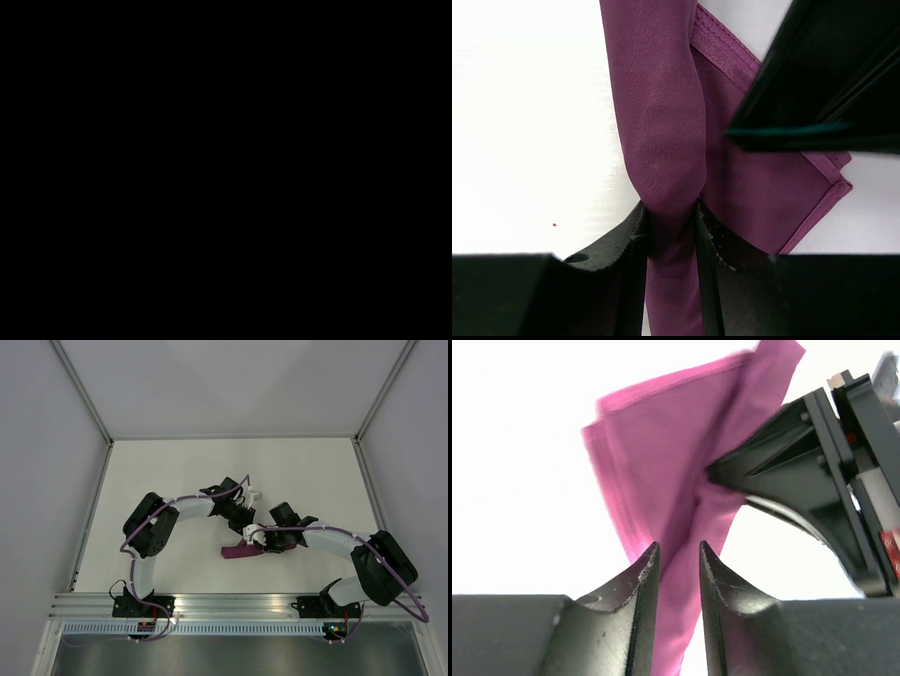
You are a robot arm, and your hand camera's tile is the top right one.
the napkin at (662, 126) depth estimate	4.8 inches.
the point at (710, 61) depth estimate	5.4 inches.
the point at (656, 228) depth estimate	5.1 inches.
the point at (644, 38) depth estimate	4.6 inches.
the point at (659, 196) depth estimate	4.9 inches.
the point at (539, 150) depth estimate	5.5 inches.
